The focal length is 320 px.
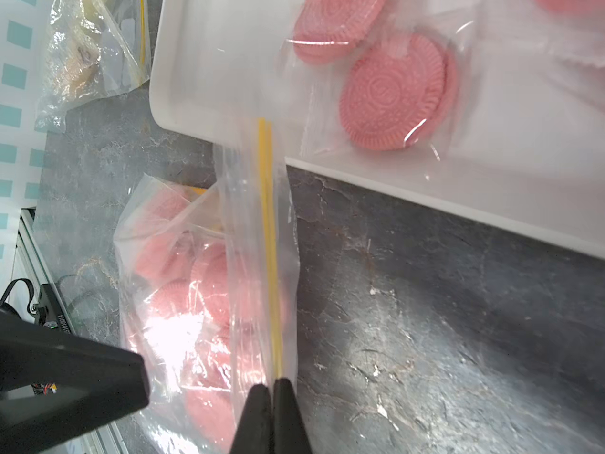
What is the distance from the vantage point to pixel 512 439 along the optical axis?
12.0cm

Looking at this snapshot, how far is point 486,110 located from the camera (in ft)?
0.404

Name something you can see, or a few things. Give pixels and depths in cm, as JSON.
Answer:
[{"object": "ziploc bag", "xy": [193, 296], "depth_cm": 15.5}]

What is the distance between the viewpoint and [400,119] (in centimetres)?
13.1

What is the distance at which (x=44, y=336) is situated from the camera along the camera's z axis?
3.52 inches

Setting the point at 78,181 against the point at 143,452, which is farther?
the point at 78,181

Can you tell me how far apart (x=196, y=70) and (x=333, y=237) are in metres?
0.159

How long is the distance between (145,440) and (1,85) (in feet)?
1.808

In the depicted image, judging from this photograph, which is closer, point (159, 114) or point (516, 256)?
point (516, 256)

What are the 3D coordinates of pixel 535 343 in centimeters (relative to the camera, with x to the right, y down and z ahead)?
(7.7, 3.6, 11.7)

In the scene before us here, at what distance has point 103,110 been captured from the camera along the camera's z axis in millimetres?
334

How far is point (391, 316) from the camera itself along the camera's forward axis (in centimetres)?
14.5

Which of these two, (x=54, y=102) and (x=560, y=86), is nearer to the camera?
(x=560, y=86)

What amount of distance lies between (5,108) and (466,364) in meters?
0.687

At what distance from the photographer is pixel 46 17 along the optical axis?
0.466 meters

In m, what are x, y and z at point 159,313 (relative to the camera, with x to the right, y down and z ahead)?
(-0.078, 0.044, 0.166)

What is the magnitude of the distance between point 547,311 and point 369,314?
6.2 centimetres

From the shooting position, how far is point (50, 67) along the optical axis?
29.9 cm
